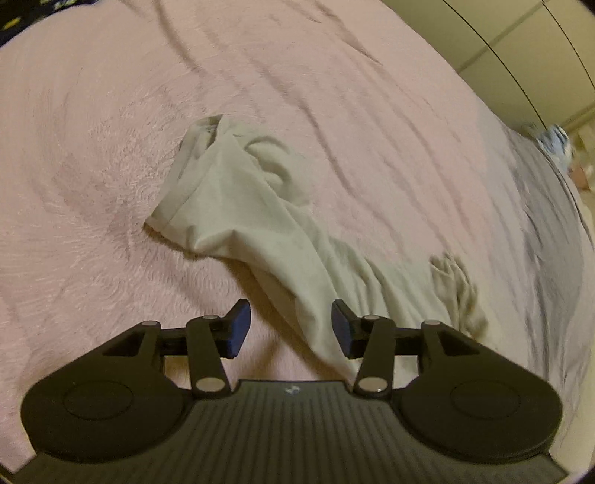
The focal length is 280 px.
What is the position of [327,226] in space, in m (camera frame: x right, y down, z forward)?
(0.026, -0.012, 0.254)

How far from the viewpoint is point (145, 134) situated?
0.664ft

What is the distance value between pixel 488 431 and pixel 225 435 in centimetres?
5.5

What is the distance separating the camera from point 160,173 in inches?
7.69

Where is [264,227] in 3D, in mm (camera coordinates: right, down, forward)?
(-26, -9, 210)

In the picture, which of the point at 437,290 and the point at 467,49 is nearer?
the point at 437,290

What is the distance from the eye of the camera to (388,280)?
9.74 inches

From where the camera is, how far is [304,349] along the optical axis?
20.4 centimetres

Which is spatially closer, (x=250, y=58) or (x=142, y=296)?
(x=142, y=296)

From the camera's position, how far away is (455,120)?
1.823ft

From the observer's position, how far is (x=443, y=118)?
0.52 m

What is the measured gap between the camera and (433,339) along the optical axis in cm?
8.0

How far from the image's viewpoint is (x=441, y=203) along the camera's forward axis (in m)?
0.38

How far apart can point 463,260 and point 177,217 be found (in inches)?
14.81

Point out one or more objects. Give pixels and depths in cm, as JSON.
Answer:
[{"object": "pink bedspread", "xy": [111, 130], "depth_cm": 18.7}, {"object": "crumpled pale grey-green garment", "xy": [268, 208], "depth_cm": 21.7}]

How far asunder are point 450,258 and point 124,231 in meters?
0.37

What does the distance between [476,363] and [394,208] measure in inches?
11.13

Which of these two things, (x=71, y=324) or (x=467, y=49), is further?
(x=467, y=49)
